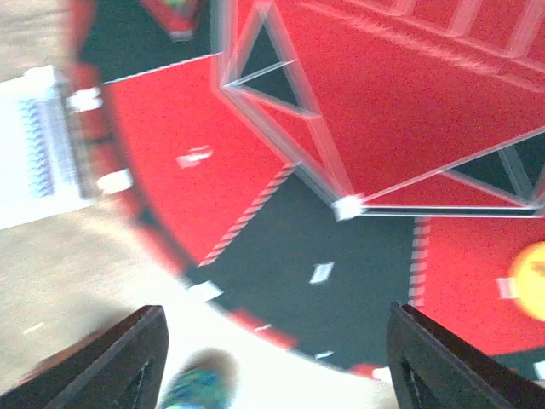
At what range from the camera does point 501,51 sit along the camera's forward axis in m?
0.202

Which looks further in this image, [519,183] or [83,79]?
[83,79]

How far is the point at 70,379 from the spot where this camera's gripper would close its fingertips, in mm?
53

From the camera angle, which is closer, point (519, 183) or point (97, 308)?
point (519, 183)

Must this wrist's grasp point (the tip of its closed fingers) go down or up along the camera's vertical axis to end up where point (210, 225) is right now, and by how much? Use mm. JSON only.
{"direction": "up", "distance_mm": 21}

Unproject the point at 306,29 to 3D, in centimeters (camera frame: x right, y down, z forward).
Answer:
(2.3, -11.2, 21.1)

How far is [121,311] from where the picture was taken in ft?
0.730

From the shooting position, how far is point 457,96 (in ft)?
0.669

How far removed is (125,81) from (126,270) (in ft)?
0.415

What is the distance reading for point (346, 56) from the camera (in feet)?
0.687

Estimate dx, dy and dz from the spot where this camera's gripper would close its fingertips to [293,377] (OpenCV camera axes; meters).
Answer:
(0.013, 0.077, 0.118)

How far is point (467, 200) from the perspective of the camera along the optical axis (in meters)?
0.203

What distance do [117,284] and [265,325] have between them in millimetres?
103

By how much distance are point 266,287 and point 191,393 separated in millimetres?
76

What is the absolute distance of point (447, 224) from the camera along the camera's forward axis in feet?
0.669

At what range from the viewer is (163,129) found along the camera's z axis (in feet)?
0.716

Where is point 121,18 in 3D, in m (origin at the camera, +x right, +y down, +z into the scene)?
(-0.100, -0.125, 0.221)

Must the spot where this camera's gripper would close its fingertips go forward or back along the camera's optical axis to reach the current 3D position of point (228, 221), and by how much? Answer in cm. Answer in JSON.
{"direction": "forward", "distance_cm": 11.9}

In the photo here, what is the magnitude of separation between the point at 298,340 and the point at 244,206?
9.2 cm

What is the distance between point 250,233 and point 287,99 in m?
0.089

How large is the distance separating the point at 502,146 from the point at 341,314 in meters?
0.144

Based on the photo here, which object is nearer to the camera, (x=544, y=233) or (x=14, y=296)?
(x=544, y=233)

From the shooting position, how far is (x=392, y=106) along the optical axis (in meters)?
0.207

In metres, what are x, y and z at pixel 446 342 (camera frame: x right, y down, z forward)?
(0.036, 0.028, 0.067)

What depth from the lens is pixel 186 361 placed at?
8.62 inches
